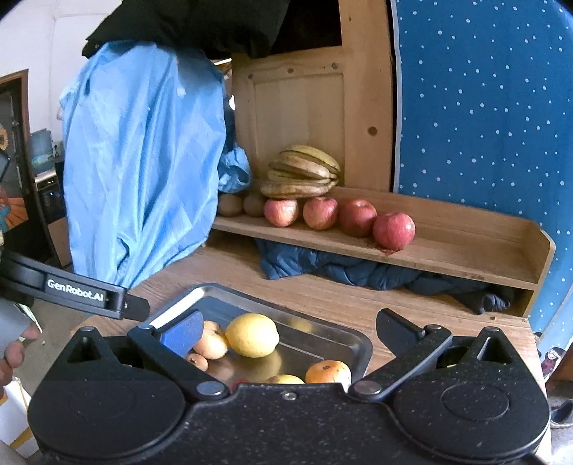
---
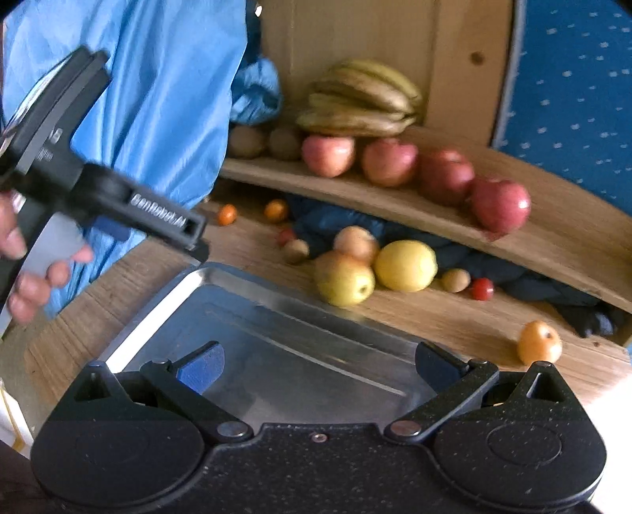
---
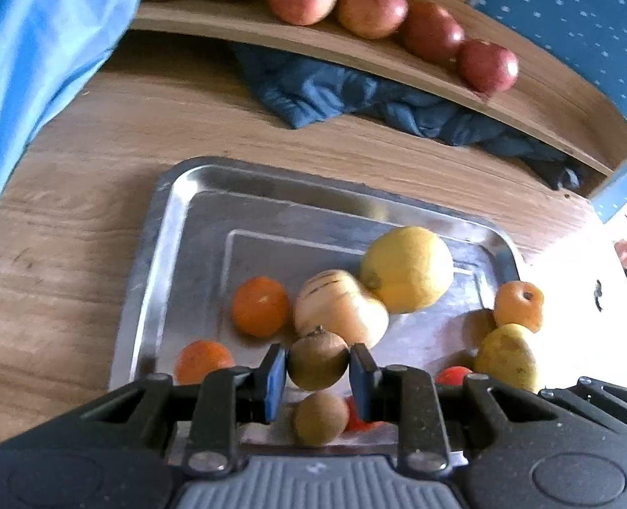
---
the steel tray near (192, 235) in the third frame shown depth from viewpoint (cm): 23
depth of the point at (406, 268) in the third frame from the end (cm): 40
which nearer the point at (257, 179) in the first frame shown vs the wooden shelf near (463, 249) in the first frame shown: wooden shelf near (463, 249) in the first frame shown
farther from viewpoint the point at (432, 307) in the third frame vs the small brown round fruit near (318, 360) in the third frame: point at (432, 307) in the third frame
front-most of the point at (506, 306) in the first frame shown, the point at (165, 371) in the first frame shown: point at (165, 371) in the first frame shown
